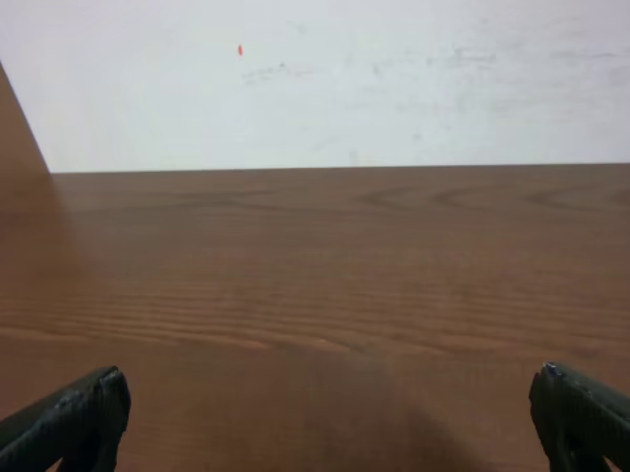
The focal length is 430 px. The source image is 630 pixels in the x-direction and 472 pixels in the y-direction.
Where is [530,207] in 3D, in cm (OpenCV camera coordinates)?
(24.2, -3.2, 46.7)

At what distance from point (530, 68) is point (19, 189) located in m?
0.705

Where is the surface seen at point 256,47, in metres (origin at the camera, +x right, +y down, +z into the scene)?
(-0.071, -0.231, 0.525)

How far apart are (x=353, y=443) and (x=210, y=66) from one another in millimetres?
475

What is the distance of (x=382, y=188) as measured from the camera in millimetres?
538

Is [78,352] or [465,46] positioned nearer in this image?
[78,352]

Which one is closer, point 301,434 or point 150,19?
point 301,434

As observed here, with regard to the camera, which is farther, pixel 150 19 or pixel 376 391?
pixel 150 19

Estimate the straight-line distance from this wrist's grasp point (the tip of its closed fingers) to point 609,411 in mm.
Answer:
54

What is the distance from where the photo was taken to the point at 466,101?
523 millimetres

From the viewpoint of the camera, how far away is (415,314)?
0.344m

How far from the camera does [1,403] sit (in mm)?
306

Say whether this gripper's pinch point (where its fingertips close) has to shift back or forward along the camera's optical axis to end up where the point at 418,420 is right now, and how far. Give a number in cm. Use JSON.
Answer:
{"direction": "forward", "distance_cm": 16.9}

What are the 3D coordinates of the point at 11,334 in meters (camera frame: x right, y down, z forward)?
(-0.256, 0.084, 0.366)

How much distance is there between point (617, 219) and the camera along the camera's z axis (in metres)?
0.431

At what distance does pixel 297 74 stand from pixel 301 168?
0.128 metres

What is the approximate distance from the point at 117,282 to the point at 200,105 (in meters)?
0.274

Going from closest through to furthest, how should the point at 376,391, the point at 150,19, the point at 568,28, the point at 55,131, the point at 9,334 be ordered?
the point at 376,391 < the point at 9,334 < the point at 568,28 < the point at 150,19 < the point at 55,131

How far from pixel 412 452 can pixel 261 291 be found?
191 millimetres

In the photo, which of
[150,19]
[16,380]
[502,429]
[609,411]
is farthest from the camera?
[150,19]

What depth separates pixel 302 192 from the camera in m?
0.546

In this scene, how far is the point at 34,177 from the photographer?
2.124 feet

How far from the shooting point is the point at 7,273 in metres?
0.448

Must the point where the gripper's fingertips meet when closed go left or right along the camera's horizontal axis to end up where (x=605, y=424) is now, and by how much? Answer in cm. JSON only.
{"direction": "right", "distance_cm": 4.5}

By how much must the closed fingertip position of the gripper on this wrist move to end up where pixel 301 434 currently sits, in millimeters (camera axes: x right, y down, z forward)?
(-11, 89, 169)

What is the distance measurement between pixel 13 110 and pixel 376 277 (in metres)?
0.567

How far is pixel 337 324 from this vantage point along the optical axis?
342 millimetres
